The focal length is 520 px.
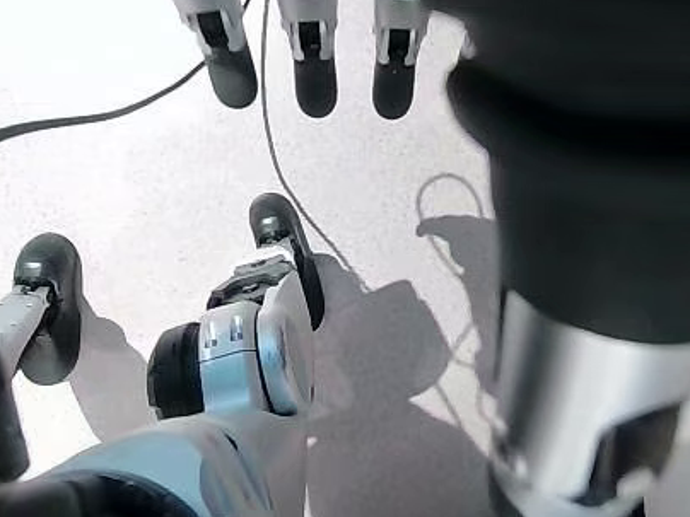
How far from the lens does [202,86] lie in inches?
25.88

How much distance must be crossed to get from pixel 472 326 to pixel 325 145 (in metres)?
0.326

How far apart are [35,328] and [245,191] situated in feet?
0.939

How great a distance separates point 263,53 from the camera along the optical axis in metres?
0.684

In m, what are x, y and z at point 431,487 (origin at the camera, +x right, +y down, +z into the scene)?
(0.123, 0.328, 0.765)

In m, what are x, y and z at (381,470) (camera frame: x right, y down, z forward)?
(0.051, 0.303, 0.763)

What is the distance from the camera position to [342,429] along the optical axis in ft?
2.488

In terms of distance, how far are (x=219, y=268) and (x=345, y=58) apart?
1.065ft

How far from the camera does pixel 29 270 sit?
588 millimetres

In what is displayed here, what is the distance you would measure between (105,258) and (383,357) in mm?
398

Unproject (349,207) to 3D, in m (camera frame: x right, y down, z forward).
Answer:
(0.004, -0.072, 0.710)

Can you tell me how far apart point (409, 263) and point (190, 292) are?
0.301m

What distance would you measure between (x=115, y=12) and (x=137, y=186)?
20.7 centimetres

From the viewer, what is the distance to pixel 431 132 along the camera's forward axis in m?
0.698

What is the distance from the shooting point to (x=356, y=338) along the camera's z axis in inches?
29.35

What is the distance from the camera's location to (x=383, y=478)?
76.4 cm

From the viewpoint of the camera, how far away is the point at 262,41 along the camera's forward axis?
68.5 centimetres

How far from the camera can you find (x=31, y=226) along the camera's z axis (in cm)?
66.6
